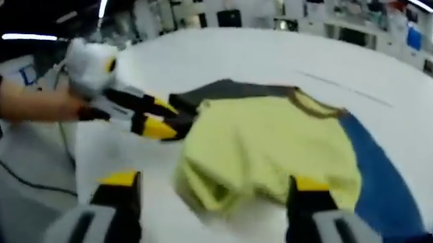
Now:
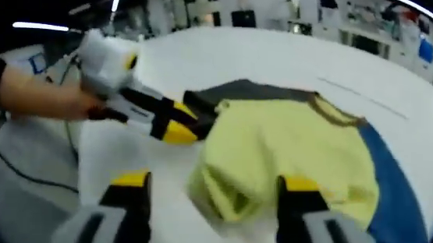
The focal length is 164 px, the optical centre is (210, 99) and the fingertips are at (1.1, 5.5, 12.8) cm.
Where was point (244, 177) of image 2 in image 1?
[225, 170]
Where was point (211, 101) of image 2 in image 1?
[193, 102]
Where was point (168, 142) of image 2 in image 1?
[148, 137]
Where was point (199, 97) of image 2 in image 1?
[182, 99]
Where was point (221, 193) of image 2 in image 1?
[202, 185]
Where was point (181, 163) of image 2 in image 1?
[167, 161]
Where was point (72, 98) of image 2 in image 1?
[62, 101]
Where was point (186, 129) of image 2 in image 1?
[167, 127]
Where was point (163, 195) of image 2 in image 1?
[153, 193]
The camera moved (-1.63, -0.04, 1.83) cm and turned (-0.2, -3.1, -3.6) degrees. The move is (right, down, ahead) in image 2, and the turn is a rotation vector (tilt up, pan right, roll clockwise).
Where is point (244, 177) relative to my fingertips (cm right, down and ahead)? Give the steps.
In image 1: (225, 170)
Lens distortion: too large to triangulate
Depth ≈ 14.0 cm
Right of the camera ≈ 3.2 cm
Down from the camera ≈ 7.3 cm
From the fingertips = (right, down, depth) − fingertips = (3.2, 7.3, 14.0) − (1.1, 5.5, 12.8) = (2.1, 1.8, 1.2) cm
Between the fingers? maybe
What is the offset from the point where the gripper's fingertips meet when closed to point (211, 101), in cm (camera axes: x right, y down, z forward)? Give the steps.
In image 1: (193, 102)
Lens distortion: small
Corrected for the turn = (193, 102) rotated by (0.2, 3.1, 3.6) degrees = (202, 101)
Shift in x = 202 − 211 = -9 px, too small to triangulate
Depth ≈ 32.2 cm
Right of the camera = (x − centre x) × depth / focal length = (211 − 210) × 32.2 / 164 = 0.2 cm
Down from the camera = (y − centre y) × depth / focal length = (101 − 99) × 32.2 / 164 = 0.4 cm
From the fingertips = (right, down, depth) − fingertips = (0.2, 0.4, 32.2) − (1.1, 5.5, 12.8) = (-0.9, -5.1, 19.4) cm
Between the fingers? no
